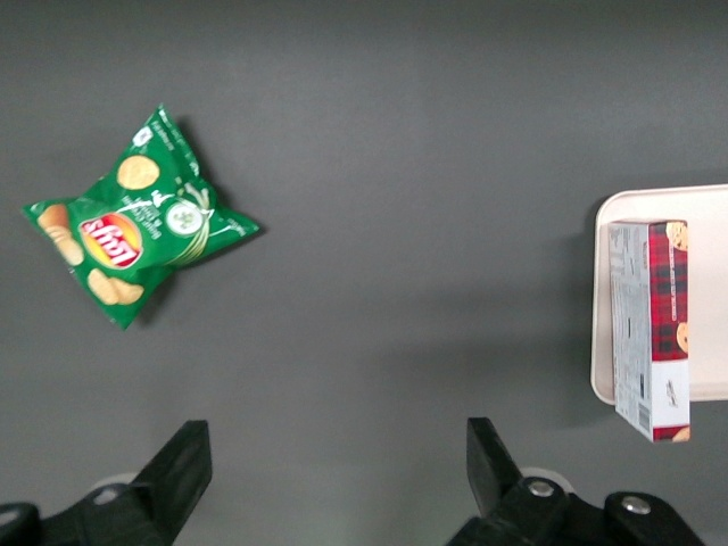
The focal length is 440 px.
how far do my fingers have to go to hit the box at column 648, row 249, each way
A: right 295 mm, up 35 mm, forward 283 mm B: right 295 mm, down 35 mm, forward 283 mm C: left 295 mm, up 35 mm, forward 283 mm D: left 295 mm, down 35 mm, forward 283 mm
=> A
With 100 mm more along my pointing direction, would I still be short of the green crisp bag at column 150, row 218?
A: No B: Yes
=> B
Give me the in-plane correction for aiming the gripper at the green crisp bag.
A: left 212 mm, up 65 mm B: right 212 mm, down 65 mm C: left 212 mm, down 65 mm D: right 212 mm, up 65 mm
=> A
